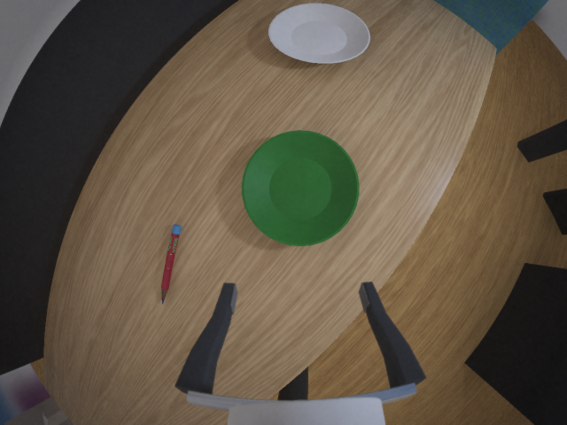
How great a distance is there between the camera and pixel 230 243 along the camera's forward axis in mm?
303

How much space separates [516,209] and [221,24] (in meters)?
1.738

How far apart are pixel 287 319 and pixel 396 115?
0.337 meters

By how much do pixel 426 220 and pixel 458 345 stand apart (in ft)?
4.238

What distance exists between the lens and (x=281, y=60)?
0.314 meters

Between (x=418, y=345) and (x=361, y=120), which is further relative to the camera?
(x=418, y=345)

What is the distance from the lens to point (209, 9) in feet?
1.367

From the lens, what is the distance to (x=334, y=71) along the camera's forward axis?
11.97 inches

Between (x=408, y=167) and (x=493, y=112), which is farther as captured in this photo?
(x=493, y=112)

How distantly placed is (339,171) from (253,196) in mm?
115

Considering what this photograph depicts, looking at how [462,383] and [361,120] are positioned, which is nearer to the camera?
[361,120]

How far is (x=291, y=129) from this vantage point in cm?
30.4

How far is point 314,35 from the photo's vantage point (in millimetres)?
308

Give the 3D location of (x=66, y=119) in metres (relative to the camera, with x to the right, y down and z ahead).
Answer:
(-0.488, -0.210, 0.307)

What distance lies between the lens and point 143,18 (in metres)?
0.300

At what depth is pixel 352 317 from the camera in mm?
280

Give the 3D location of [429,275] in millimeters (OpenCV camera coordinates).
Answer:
(734, 319, 945)
